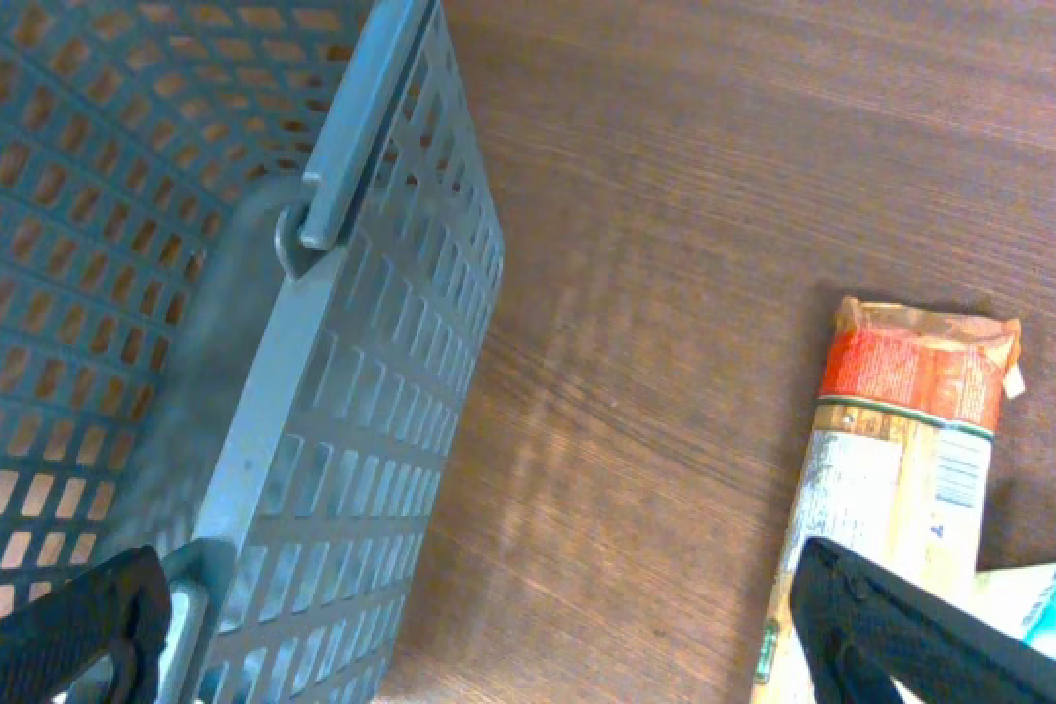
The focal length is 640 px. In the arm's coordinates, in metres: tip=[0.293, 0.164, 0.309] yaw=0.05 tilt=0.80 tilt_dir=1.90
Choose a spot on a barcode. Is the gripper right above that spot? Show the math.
Barcode: at (963, 450)
Going straight down, the gripper lands at: (626, 562)
Gap right in the image ~ 0.178 m
Gap up in the image ~ 0.056 m
Image right, in the arm's axes = (cos(yaw), sin(yaw)) = (cos(0.05), sin(0.05)) = (0.999, 0.050)
Image up, in the arm's axes = (-sin(yaw), cos(yaw)) = (-0.050, 0.999)
Move = gap right * image right + gap up * image up = 0.178 * (0.999, 0.050) + 0.056 * (-0.050, 0.999) = (0.175, 0.065) m
Goal = tip + move = (0.293, 0.164) + (0.175, 0.065) = (0.468, 0.229) m
Length of the move = sqrt(0.175**2 + 0.065**2) = 0.187 m
Lined up (within 0.02 m)? 0.187 >= 0.02, so no
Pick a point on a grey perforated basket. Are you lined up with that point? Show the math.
Grey perforated basket: at (128, 392)
Going straight down, the gripper lands at: (626, 562)
Gap right in the image ~ -0.331 m
Gap up in the image ~ 0.111 m
Image right, in the arm's axes = (cos(yaw), sin(yaw)) = (cos(0.05), sin(0.05)) = (0.999, 0.050)
Image up, in the arm's axes = (-sin(yaw), cos(yaw)) = (-0.050, 0.999)
Move = gap right * image right + gap up * image up = -0.331 * (0.999, 0.050) + 0.111 * (-0.050, 0.999) = (-0.336, 0.094) m
Goal = tip + move = (0.293, 0.164) + (-0.336, 0.094) = (-0.043, 0.258) m
Length of the move = sqrt((-0.336)**2 + 0.094**2) = 0.349 m
Lined up (within 0.02 m)? 0.349 >= 0.02, so no
